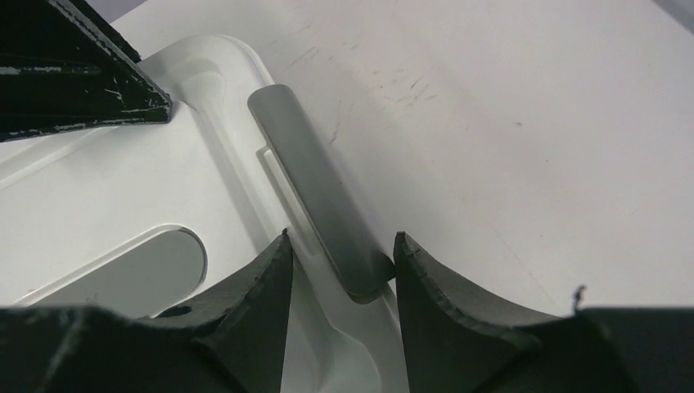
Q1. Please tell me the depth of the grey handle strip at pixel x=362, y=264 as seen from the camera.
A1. 5.3 inches from the camera.

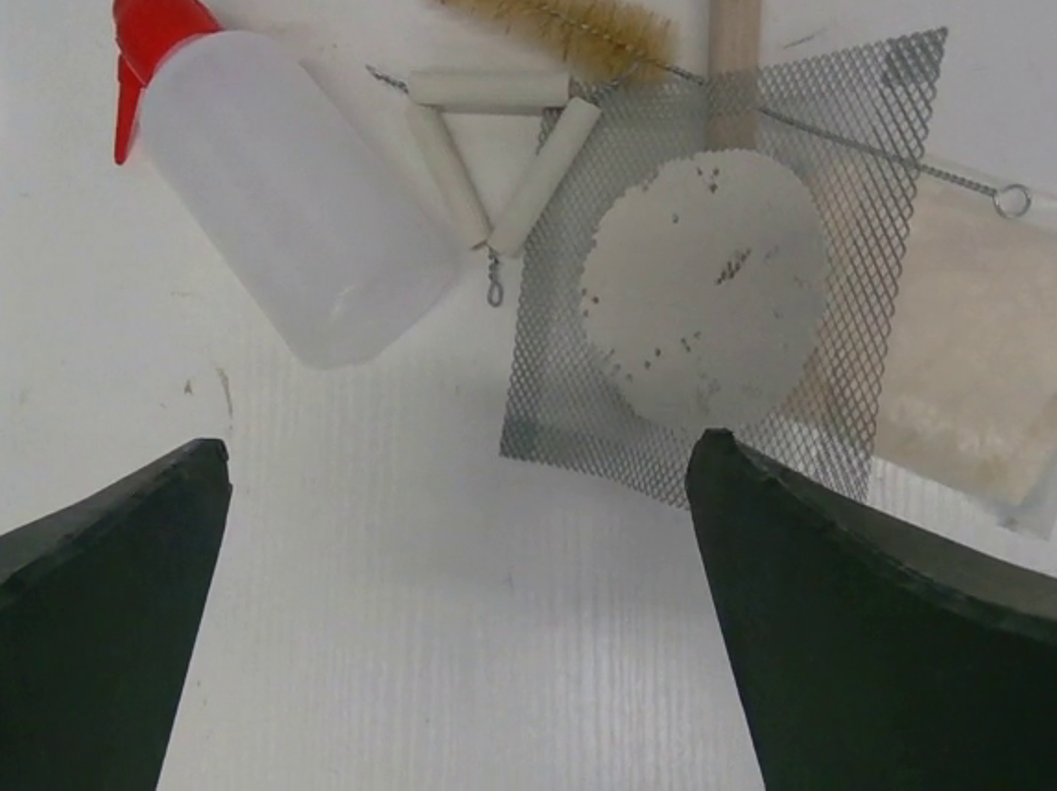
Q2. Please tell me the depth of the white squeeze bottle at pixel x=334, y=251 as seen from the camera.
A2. 9.2 inches from the camera.

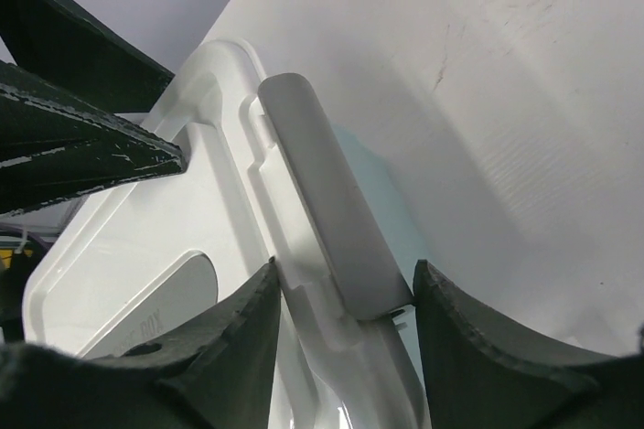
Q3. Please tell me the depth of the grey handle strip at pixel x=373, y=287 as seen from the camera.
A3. 4.9 inches from the camera.

